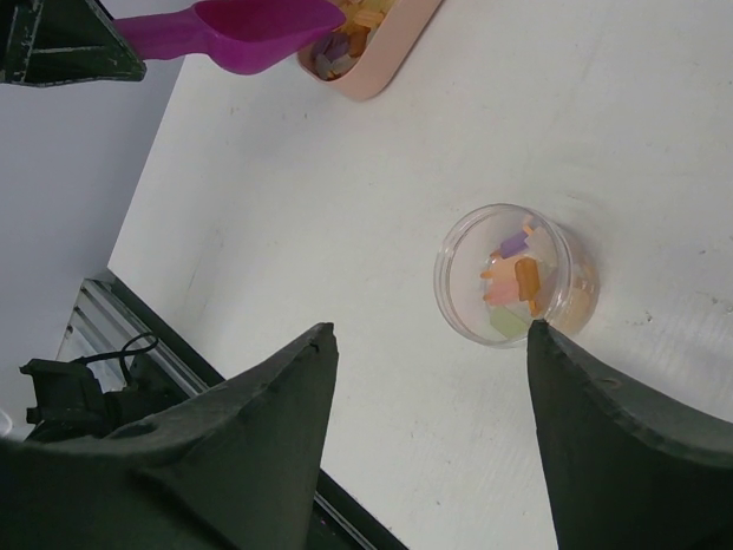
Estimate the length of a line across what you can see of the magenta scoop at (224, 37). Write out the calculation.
Actual span ~ 15.5 cm
Edges: (136, 51), (345, 19)
Span in the image = sqrt((345 - 136)**2 + (51 - 19)**2) = 211 px
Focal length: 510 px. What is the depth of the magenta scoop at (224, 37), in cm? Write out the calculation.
Distance from the camera = focal length * actual span / span in the image = 510 * 15.5 / 211 = 37.5 cm
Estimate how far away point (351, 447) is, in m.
0.40
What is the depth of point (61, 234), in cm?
69.4
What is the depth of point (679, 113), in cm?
30.7
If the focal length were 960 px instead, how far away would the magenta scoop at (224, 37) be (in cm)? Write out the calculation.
Distance from the camera = focal length * actual span / span in the image = 960 * 15.5 / 211 = 70.5 cm
